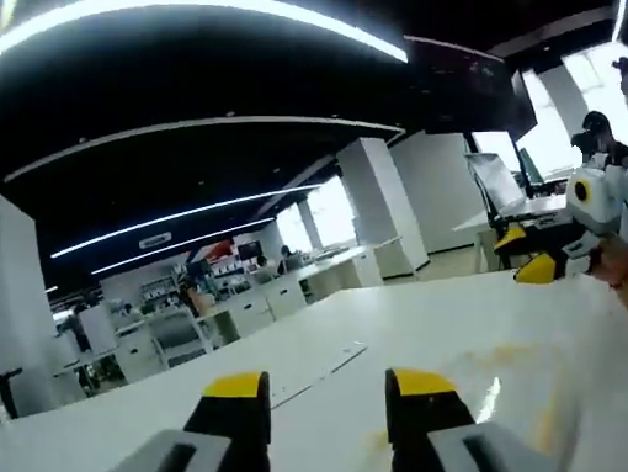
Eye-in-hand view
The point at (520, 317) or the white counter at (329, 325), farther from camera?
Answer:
white counter at (329, 325)
